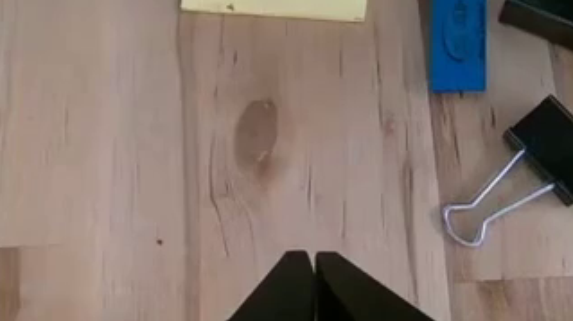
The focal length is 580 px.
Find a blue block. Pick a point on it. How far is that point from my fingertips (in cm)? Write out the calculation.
Where the fingertips would meet: at (318, 273), depth ≈ 10.9 cm
Blue block: at (457, 29), depth ≈ 21.2 cm
Forward = object depth - fingertip depth = 21.2 - 10.9 = 10.3 cm
Right of the fingertips ≈ 6.0 cm
Down from the fingertips ≈ -7.1 cm
Straight-line distance = sqrt(forward^2 + right^2 + down^2) = sqrt(10.3^2 + 6.0^2 + (-7.1)^2) = 13.9 cm
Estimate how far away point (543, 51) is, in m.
0.21
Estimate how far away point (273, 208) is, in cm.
21.6
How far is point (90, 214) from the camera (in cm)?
23.1
